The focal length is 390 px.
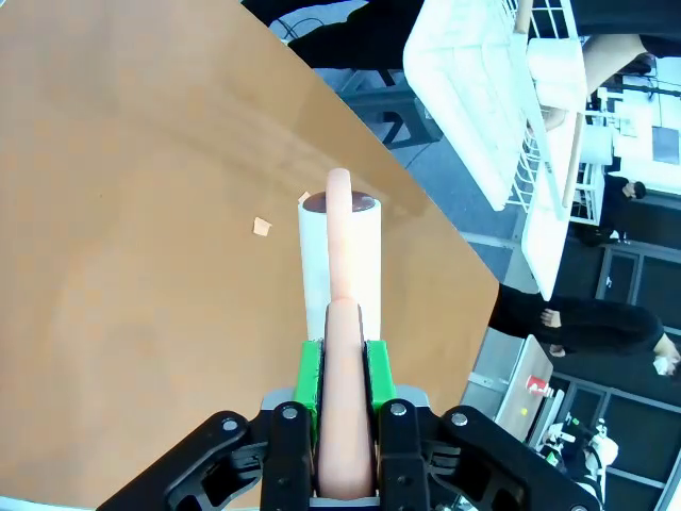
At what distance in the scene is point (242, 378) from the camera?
46.6 centimetres

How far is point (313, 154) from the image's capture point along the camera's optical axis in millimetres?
490

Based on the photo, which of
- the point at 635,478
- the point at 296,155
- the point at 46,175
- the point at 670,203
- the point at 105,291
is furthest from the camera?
the point at 670,203

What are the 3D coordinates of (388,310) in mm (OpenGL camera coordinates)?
(89, -90, -699)

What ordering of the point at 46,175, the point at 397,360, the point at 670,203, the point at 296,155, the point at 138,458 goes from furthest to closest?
the point at 670,203, the point at 397,360, the point at 296,155, the point at 138,458, the point at 46,175

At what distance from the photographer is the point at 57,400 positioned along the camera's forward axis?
0.286 m

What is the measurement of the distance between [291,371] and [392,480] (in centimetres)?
47.2

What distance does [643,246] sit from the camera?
318.5 centimetres

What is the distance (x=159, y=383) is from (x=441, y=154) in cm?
215.5

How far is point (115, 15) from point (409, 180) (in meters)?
0.532

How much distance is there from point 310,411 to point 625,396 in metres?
4.062

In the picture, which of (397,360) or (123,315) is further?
(397,360)

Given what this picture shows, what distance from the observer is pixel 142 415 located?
363 millimetres

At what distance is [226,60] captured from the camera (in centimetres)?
36.6

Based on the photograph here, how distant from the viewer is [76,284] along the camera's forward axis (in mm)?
295

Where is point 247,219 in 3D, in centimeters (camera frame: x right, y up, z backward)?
(-10.6, 4.8, -43.2)

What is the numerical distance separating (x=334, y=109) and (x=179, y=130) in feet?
0.760

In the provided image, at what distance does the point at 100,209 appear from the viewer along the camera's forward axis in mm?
302

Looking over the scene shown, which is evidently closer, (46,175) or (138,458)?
(46,175)

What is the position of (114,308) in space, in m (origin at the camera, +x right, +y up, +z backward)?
(-0.218, -0.045, -0.327)

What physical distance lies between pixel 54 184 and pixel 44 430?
0.238 m

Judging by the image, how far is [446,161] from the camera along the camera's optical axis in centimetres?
226.9

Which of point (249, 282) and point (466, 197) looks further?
point (466, 197)
